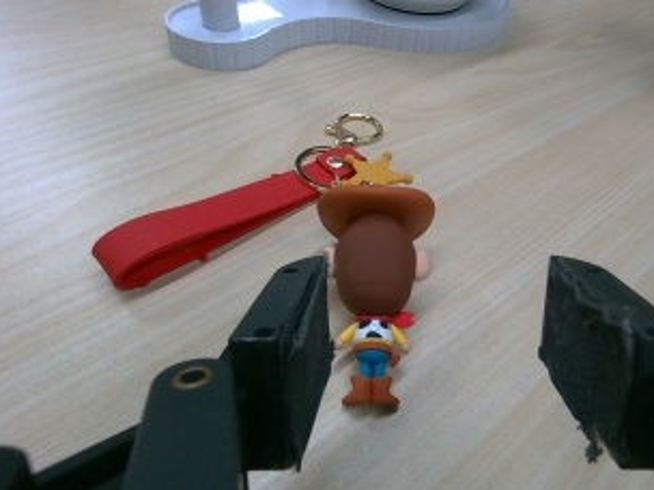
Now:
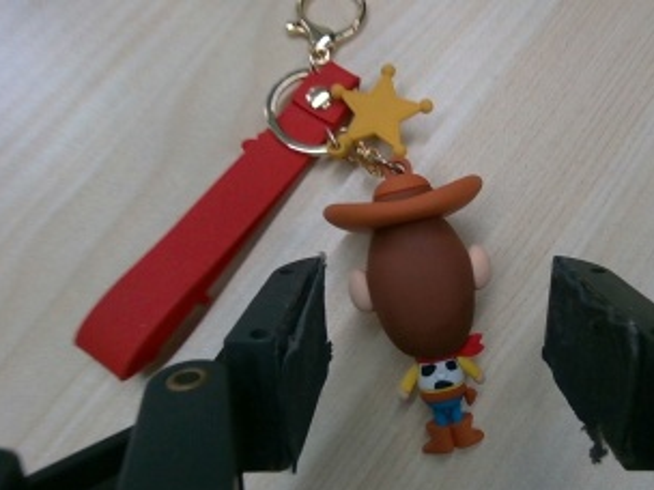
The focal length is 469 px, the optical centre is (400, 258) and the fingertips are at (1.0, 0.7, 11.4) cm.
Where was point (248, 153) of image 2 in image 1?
[272, 179]
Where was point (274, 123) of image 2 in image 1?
[298, 168]
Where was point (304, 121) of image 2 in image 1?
[320, 172]
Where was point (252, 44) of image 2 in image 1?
[299, 132]
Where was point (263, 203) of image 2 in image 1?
[272, 206]
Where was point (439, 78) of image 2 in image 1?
[430, 173]
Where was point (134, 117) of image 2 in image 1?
[201, 147]
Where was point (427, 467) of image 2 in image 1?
[340, 417]
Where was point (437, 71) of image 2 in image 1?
[429, 169]
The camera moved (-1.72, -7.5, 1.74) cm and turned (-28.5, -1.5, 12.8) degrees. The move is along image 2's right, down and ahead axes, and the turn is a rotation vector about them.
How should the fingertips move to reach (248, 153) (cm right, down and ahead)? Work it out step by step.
Match in image 1: (272, 179)
Lens distortion: small
Without the rotation = (272, 179) rotated by (28.5, 1.5, -12.8) degrees = (210, -64)
Parallax in y = -64 - 153 = -217 px
Pixels from centre = -64 - 258 = -322 px
Depth = (focal length * move down - pixels from centre * move ahead) / parallax = (469 * (-7.5) - (-322) * 1.74) / (-217) = (-3517.5 - (-560.28)) / (-217) = -2957.22 / (-217) = 13.6 cm
Right of the camera = (x - centre x) * depth / focal length = (248 - 400) * 13.6 / 469 = -4.4 cm
Down from the camera = (y - centre y) * depth / focal length = (153 - 258) * 13.6 / 469 = -3.0 cm
Offset = (right, down, depth) - fingertips = (-4.4, -3.0, 13.6) - (1.0, 0.7, 11.4) = (-5.4, -3.7, 2.2) cm
If I closed now, would that point be between the fingertips? no
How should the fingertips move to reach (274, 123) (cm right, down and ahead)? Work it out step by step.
Match in image 1: (298, 168)
Lens distortion: small
Without the rotation = (298, 168) rotated by (28.5, 1.5, -12.8) degrees = (235, -88)
Parallax in y = -88 - 123 = -211 px
Pixels from centre = -88 - 258 = -346 px
Depth = (focal length * move down - pixels from centre * move ahead) / parallax = (469 * (-7.5) - (-346) * 1.74) / (-211) = (-3517.5 - (-602.04)) / (-211) = -2915.46 / (-211) = 13.8 cm
Right of the camera = (x - centre x) * depth / focal length = (274 - 400) * 13.8 / 469 = -3.7 cm
Down from the camera = (y - centre y) * depth / focal length = (123 - 258) * 13.8 / 469 = -4.0 cm
Offset = (right, down, depth) - fingertips = (-3.7, -4.0, 13.8) - (1.0, 0.7, 11.4) = (-4.7, -4.7, 2.4) cm
If I closed now, would that point be between the fingertips? no
